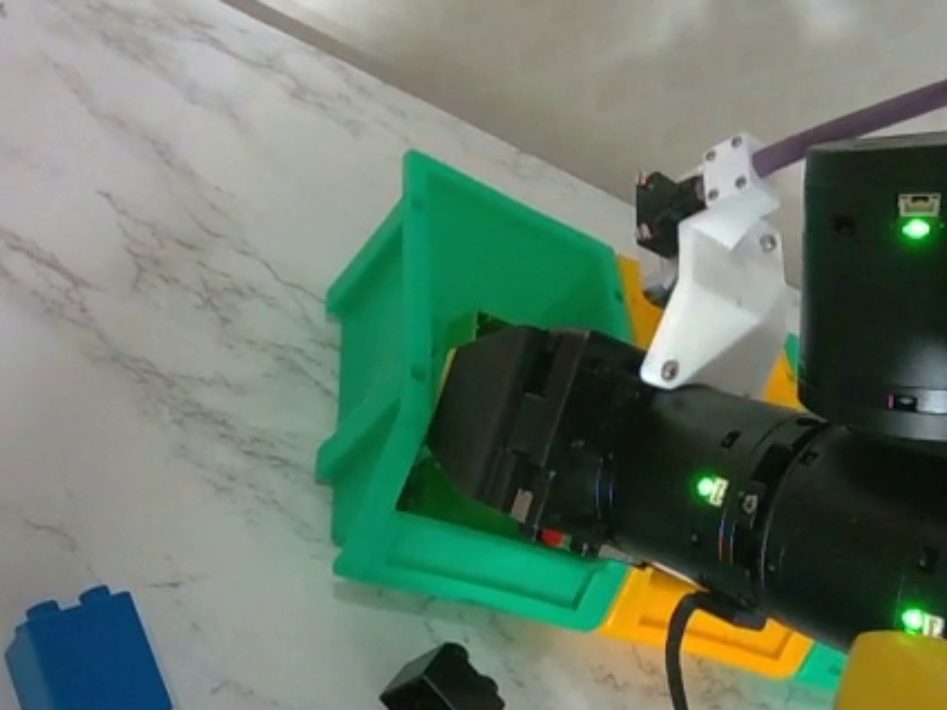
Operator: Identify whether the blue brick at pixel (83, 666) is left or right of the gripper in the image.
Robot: left
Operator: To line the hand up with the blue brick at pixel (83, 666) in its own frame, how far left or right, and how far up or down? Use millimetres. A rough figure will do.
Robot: left 90 millimeters, down 115 millimeters
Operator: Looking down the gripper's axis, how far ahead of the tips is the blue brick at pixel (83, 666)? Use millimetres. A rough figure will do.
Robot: 108 millimeters
